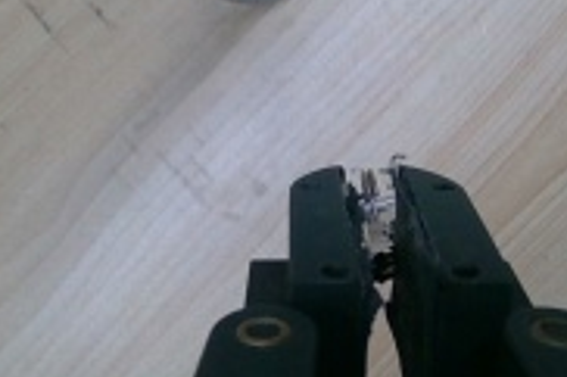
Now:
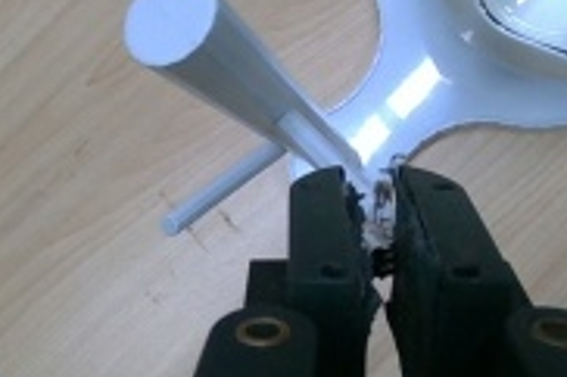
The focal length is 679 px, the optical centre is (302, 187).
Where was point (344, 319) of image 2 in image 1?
on the gripper
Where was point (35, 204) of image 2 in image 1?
out of view
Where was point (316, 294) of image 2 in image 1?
on the gripper
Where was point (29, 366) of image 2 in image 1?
out of view
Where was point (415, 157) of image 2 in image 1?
out of view
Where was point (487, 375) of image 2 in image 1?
on the gripper
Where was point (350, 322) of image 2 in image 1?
on the gripper
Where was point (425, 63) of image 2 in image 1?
out of view
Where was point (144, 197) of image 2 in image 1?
out of view
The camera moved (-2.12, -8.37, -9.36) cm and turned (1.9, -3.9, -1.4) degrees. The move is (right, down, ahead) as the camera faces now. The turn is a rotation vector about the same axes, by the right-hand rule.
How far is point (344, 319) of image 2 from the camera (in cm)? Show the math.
Same point in image 1: it moves with the camera, so can't triangulate
Estimated depth ≈ 8.2 cm
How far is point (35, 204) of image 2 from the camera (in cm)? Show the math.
Same point in image 1: out of view, so can't triangulate
Estimated depth ≈ 40.4 cm
